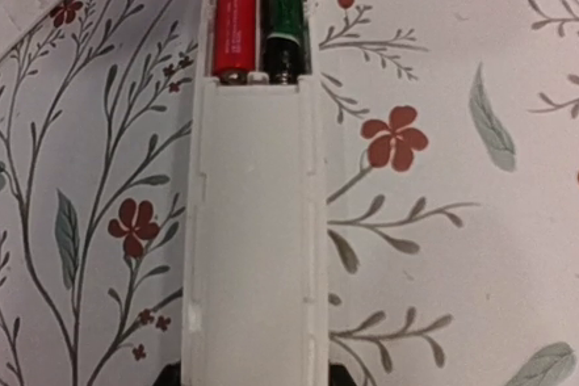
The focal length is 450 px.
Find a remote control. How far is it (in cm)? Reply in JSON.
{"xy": [255, 281], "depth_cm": 8.4}
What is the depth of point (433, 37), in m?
0.121
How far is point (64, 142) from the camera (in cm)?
13.1
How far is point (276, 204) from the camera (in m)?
0.089
